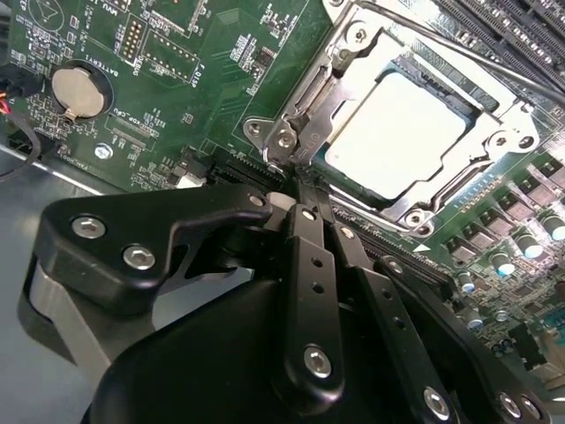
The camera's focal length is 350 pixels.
Query: Give me the range from the camera to the spot at 252,134. Answer in millimeters. Reply in plain English.
Result: I'd estimate 146 mm.
Query: What depth does the camera see the spot at 295,168 at, in millimeters? Reply in plain English.
Result: It's 148 mm away.
Query: Which sits in front relative to the camera, the spot at 72,133 or the spot at 62,389? Reply in plain English.
Result: The nearer one is the spot at 72,133.
Query: Depth estimate for the spot at 468,229, please. Answer in millimeters. Reply in plain English.
Result: 165 mm or so.
Query: Please tell me the depth of the spot at 229,84 as seen from the camera. Answer in millimeters. Reply in plain English.
Result: About 134 mm.
Query: What is the distance between the camera and the spot at 33,195, in millimeters? Reply in plain English.
Result: 144 mm or so.
Query: what's the real distance the spot at 62,389 to the spot at 72,133
Answer in millimeters. Reply in plain English.
Result: Close to 203 mm.
Query: Distance of the spot at 252,134 relative to the spot at 295,168, in millimeters? Reply in plain English.
Result: Roughly 23 mm in a straight line.
